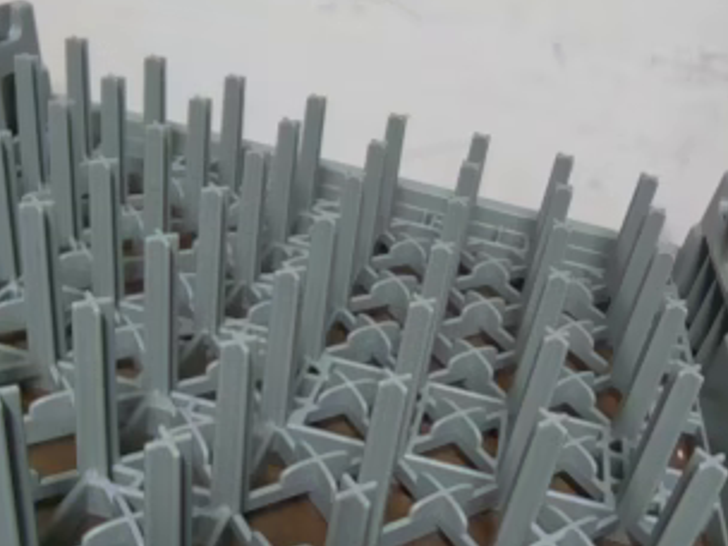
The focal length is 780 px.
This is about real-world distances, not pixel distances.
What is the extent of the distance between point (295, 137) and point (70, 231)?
138mm

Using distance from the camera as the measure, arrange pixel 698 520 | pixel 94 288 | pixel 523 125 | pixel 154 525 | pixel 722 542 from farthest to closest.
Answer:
pixel 523 125 > pixel 94 288 > pixel 722 542 > pixel 698 520 > pixel 154 525

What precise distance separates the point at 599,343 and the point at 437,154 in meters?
0.221

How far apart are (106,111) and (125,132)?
20mm

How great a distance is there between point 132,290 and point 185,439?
223 mm

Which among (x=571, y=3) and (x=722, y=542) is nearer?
(x=722, y=542)

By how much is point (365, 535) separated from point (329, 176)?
38.0cm

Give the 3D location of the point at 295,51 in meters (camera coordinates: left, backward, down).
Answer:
(0.050, -0.603, -0.166)

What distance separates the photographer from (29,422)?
0.317 metres

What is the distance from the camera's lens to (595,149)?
573 mm

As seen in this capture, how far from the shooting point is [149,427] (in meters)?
0.337

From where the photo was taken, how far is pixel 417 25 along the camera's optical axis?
571mm

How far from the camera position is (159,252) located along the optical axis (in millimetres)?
314

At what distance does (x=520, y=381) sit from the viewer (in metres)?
0.366

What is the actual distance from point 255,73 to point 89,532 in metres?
0.426

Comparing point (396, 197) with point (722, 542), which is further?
point (396, 197)

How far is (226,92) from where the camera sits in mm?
508

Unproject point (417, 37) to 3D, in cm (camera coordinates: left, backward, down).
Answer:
(-4.0, -57.5, -17.1)

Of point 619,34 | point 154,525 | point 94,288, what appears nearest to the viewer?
point 154,525

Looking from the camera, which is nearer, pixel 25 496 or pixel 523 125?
pixel 25 496

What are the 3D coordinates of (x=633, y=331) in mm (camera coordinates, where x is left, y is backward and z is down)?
(-139, -391, 30)

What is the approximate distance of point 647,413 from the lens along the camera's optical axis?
0.350 m

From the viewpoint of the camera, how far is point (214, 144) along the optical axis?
1.750ft
